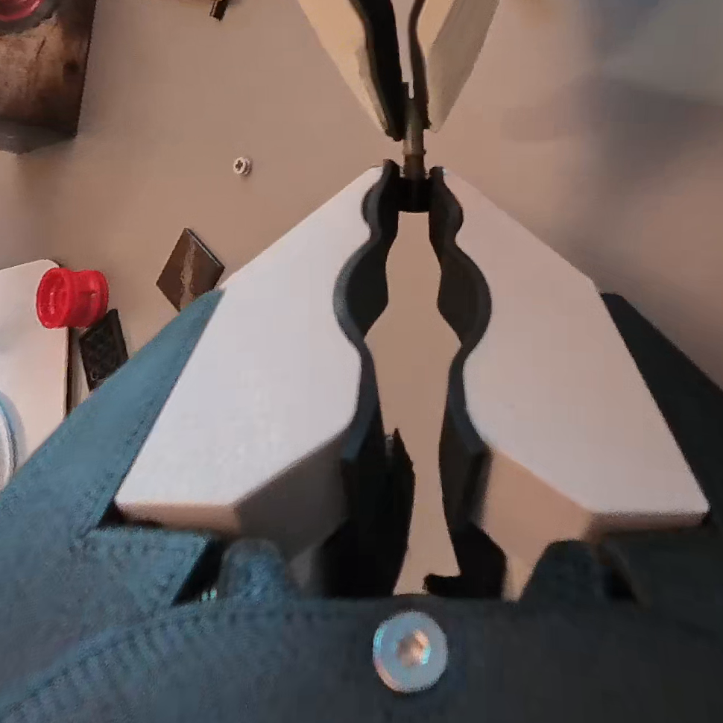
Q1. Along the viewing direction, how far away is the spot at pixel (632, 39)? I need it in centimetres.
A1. Estimated at 15.8 cm.

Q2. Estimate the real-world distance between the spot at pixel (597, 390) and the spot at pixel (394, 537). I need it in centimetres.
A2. ~15.3 cm

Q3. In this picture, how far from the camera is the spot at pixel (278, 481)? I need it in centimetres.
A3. Close to 7.2 cm.

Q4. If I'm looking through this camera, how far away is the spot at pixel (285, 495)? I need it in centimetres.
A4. Around 7.1 cm.

